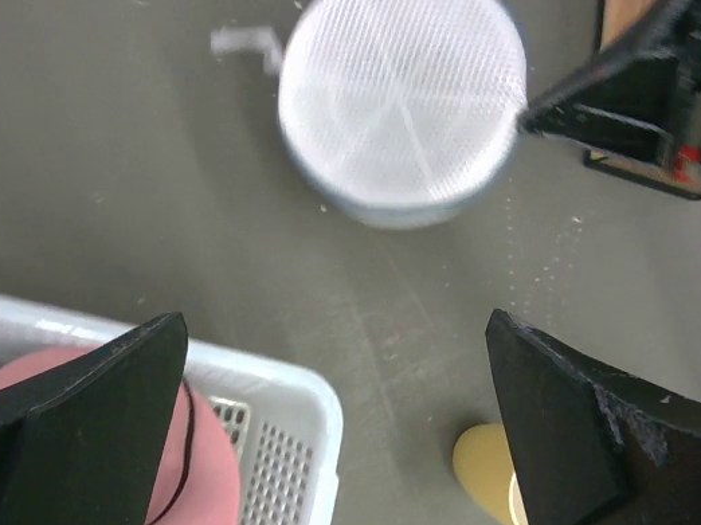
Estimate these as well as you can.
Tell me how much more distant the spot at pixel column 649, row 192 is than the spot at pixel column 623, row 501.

0.511 m.

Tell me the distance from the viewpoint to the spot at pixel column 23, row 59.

0.388 m.

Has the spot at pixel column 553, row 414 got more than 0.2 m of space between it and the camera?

No.

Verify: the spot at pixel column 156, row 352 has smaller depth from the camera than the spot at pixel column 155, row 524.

Yes.

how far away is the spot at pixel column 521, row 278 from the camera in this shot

0.524 m.

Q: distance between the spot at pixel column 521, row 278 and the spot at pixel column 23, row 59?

0.473 m.

